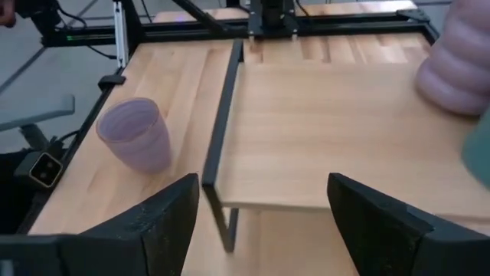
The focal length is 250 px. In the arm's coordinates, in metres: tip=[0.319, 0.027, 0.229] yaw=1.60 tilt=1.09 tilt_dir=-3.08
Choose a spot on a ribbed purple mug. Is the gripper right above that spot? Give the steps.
Ribbed purple mug: pixel (132, 127)
Going straight down, the gripper lands at: (266, 253)
Error right in the image ≈ -0.201 m
Error up in the image ≈ 0.218 m
Image right, in the arm's axes = (cos(yaw), sin(yaw)) = (cos(1.60), sin(1.60)) = (-0.029, 1.000)
Image up, in the arm's axes = (-sin(yaw), cos(yaw)) = (-1.000, -0.029)
Move = error right * image right + error up * image up = -0.201 * (-0.029, 1.000) + 0.218 * (-1.000, -0.029) = (-0.212, -0.207) m
Target = tip + move = (0.319, 0.027) + (-0.212, -0.207) = (0.107, -0.180) m
Distance to move = sqrt((-0.212)^2 + (-0.207)^2) = 0.296 m
Lined up (within 0.02 m)? 0.296 >= 0.02, so no
